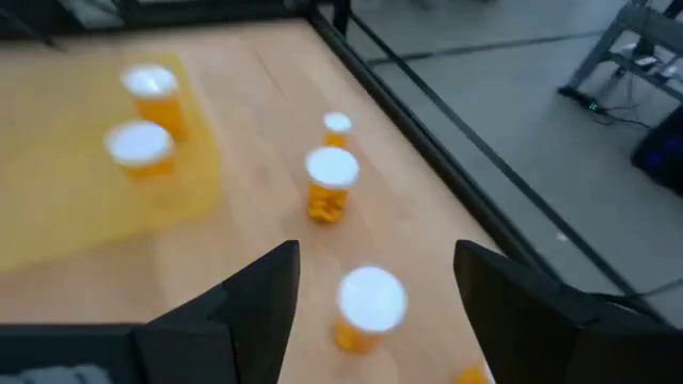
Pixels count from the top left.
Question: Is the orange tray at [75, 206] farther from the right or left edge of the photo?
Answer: Right

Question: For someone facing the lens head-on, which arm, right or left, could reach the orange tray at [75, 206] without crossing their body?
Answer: Right

